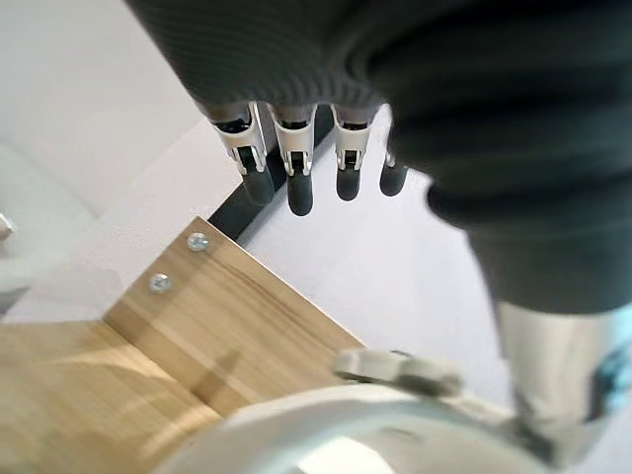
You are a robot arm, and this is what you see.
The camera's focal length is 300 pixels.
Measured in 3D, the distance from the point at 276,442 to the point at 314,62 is 8cm.
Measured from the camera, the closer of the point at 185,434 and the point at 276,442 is the point at 276,442.
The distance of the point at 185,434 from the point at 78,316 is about 12cm.
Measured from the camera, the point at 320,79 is 6cm away.
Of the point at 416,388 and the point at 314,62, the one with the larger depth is the point at 416,388.
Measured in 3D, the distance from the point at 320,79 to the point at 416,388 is 9cm.
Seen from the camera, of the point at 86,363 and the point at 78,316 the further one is the point at 78,316.
